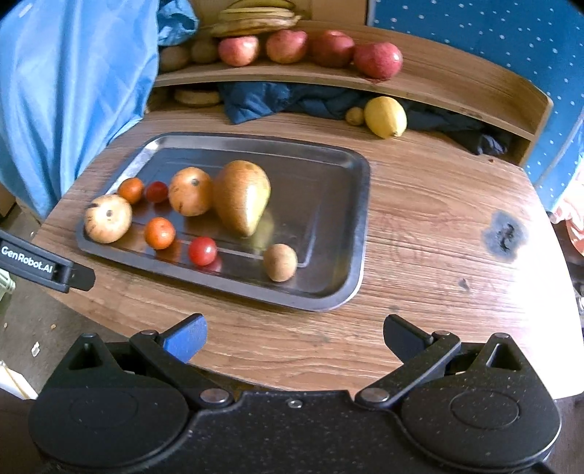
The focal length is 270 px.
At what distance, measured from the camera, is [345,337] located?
19.2 cm

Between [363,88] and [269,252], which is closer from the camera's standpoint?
[269,252]

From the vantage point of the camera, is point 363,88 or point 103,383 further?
point 363,88

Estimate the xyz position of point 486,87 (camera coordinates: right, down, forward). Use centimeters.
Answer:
(32.4, -27.8, 31.5)

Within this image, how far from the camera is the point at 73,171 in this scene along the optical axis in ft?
0.961

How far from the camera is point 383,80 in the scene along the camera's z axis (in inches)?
12.41

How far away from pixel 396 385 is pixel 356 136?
0.338 metres

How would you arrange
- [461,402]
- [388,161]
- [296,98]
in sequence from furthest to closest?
[296,98] → [388,161] → [461,402]

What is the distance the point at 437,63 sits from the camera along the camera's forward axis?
0.320 m

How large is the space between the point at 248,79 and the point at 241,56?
0.041 m

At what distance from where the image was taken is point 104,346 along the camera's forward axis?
0.226ft

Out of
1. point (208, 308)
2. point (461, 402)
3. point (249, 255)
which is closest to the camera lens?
point (461, 402)

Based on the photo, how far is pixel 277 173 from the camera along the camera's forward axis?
291 mm

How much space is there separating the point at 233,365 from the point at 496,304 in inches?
9.08

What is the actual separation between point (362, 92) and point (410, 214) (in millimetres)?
207

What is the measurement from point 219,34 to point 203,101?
121mm

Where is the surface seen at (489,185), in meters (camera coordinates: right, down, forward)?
(0.256, -0.088, 0.287)

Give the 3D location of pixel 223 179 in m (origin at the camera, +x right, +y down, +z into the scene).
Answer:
(-0.061, -0.061, 0.222)

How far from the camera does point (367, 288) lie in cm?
21.4

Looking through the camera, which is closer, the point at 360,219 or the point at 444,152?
the point at 360,219

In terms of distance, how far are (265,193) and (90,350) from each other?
0.189 metres

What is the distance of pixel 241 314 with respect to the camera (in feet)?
0.660

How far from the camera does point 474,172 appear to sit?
30.1cm
